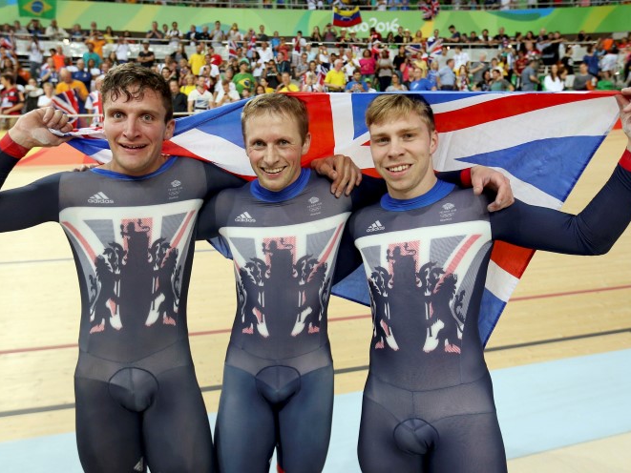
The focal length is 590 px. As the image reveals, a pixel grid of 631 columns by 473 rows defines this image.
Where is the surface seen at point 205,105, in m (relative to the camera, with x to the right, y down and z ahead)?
(-2.39, -2.85, 12.79)

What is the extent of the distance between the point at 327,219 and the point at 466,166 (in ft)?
2.86

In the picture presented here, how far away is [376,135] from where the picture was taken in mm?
2442

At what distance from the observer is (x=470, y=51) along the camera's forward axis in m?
21.2

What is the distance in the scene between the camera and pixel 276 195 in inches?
103

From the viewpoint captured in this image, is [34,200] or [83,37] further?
[83,37]

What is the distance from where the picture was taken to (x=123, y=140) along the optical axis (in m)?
2.46

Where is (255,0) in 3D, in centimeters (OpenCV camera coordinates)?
(-227, -888, 2217)

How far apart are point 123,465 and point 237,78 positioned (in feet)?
41.9

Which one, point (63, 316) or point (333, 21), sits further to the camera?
point (333, 21)

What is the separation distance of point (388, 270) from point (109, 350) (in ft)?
4.03

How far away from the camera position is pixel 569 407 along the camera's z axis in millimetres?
3885

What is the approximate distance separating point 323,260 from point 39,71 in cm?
1496

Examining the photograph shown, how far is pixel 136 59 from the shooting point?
16316 millimetres

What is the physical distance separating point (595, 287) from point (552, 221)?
4087 millimetres

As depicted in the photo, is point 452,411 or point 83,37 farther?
point 83,37

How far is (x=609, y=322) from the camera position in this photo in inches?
203

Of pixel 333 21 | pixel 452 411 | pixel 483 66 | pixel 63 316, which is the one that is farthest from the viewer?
pixel 333 21

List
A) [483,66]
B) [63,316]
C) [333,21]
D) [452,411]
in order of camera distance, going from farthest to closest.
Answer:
[333,21] > [483,66] > [63,316] > [452,411]

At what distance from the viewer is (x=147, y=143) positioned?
2504 mm

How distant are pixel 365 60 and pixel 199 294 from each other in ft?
38.7

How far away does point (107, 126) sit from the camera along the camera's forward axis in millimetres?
2479

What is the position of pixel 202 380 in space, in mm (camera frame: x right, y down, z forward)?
(-835, 1072, 4362)
